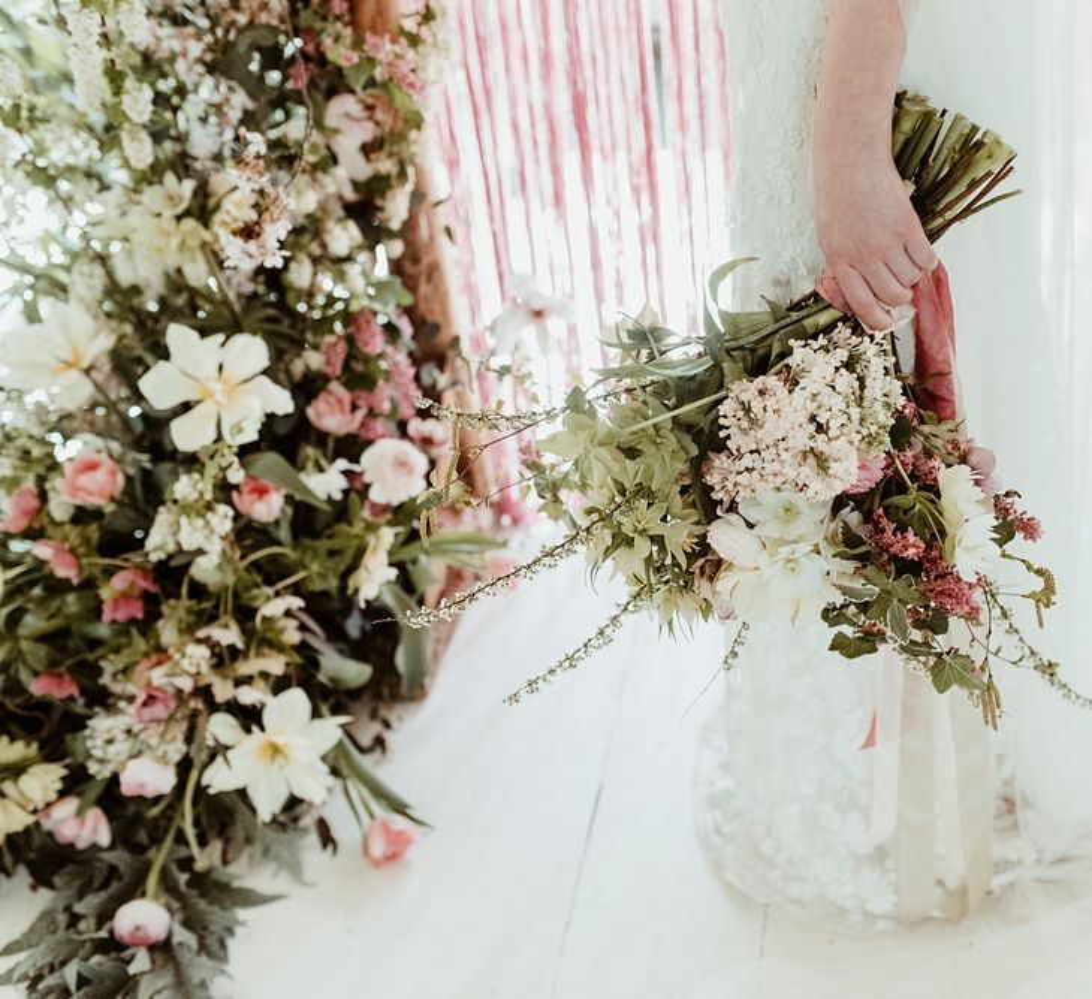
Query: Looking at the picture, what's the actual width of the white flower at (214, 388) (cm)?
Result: 13.1
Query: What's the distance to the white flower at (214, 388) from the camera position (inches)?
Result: 60.1
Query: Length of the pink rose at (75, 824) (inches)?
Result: 2.7
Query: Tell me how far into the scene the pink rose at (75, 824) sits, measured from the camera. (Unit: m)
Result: 1.616
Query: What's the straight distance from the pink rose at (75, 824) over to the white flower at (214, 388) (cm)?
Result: 43.7
